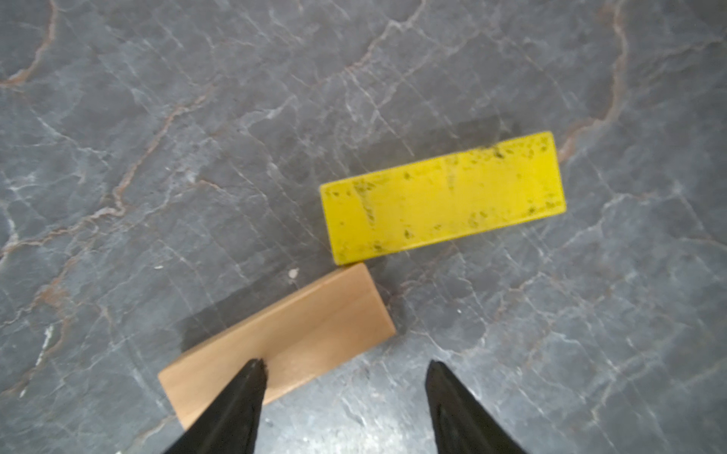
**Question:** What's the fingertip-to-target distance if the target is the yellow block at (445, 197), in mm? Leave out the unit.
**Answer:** 71

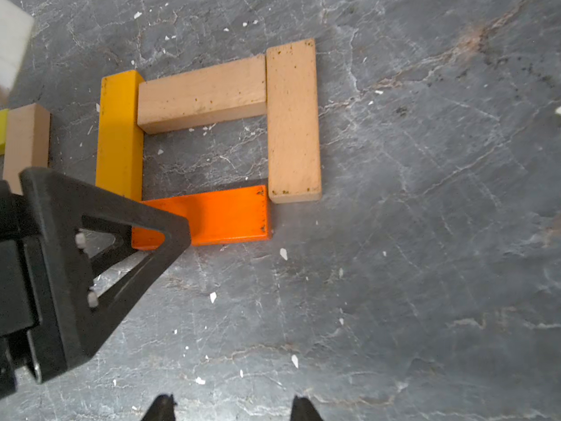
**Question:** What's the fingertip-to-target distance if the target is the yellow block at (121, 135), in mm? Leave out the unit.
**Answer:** 182

